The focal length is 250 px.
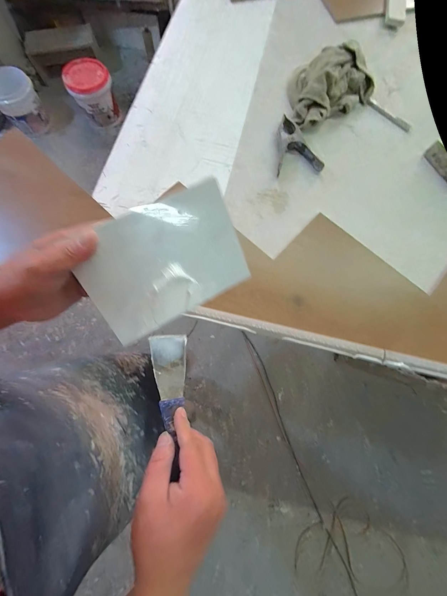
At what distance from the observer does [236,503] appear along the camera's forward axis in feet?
3.93

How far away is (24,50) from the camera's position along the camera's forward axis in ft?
5.54

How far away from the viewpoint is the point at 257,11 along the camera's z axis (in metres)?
0.74

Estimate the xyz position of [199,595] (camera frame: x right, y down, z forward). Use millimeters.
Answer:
(-109, 1324, 1094)

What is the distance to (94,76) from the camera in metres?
1.48

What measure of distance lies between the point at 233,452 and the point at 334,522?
569mm

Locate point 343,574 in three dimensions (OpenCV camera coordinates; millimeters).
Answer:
(562, 1291, 1149)

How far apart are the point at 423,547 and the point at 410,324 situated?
4.880ft

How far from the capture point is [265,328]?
1.518ft

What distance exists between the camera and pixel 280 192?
572 mm

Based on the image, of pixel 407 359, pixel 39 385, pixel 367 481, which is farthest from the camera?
pixel 367 481

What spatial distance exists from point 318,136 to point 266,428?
1270 millimetres

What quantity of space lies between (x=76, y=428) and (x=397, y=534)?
1664mm

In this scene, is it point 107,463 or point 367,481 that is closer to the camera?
point 107,463

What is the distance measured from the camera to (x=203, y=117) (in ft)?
2.04

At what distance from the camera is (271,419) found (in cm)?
128.5

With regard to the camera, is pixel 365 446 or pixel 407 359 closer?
pixel 407 359

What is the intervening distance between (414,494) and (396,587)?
0.42 metres

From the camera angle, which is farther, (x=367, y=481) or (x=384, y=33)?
(x=367, y=481)

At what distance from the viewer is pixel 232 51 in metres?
0.69

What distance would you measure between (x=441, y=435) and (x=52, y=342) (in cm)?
218.8

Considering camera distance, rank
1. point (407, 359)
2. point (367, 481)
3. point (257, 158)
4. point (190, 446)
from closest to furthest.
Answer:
point (190, 446)
point (407, 359)
point (257, 158)
point (367, 481)

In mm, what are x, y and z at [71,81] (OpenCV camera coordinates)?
(-927, -1322, 1499)
